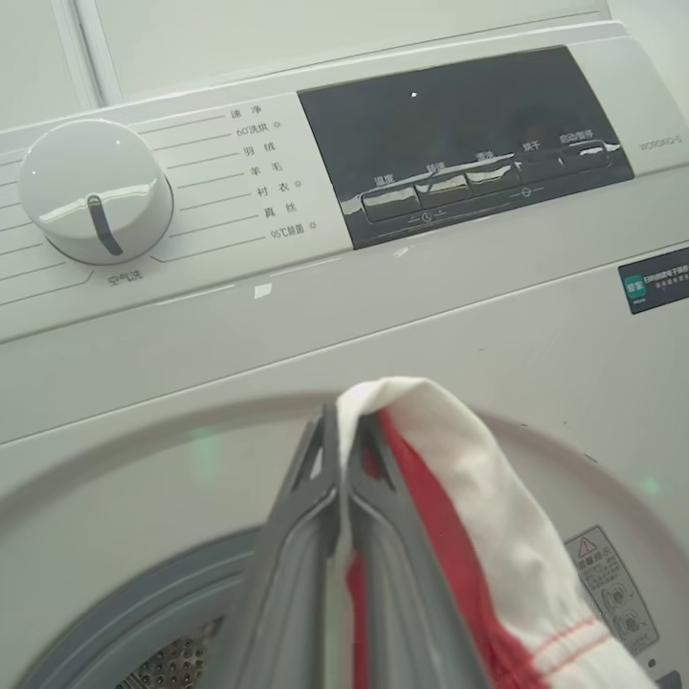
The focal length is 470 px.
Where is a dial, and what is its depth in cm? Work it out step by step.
Position in the image: (96, 192)
Edge pixels: (50, 130), (141, 256)
Apparent size = √((141 − 50)² + (256 − 130)²) = 155 px
Real size ≈ 5.7 cm
Distance from the camera = focal length × real size / apparent size = 470 × 5.7 / 155 = 17.3 cm
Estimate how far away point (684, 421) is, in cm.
21.0
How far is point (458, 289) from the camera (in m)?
0.191
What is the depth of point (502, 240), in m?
0.196
